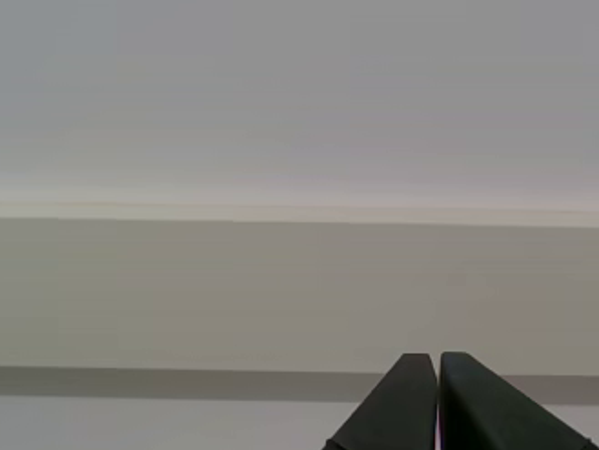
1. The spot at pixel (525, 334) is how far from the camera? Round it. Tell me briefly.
Approximately 0.53 m.
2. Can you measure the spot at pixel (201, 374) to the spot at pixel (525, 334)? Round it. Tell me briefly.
approx 0.27 m
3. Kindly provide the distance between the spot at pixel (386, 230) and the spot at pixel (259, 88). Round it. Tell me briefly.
Somewhere around 0.14 m.
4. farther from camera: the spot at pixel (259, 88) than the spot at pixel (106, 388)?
No
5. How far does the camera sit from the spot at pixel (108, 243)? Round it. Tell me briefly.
It's roughly 0.55 m from the lens.
